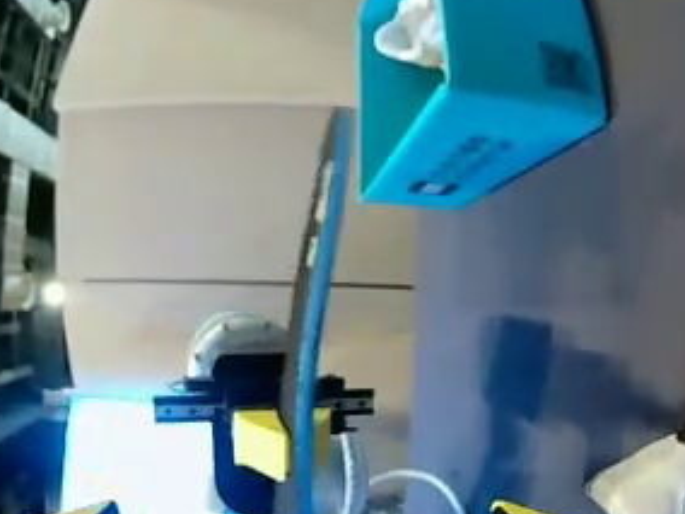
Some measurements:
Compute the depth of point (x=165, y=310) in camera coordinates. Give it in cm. 187.2 cm from the camera.
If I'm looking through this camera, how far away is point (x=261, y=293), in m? Maybe 1.901 m.
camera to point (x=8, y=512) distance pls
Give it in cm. 487.5 cm or so.
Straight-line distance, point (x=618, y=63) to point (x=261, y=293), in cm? About 167.2 cm apart.
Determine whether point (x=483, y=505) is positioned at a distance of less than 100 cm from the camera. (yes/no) yes
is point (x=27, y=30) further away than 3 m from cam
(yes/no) yes
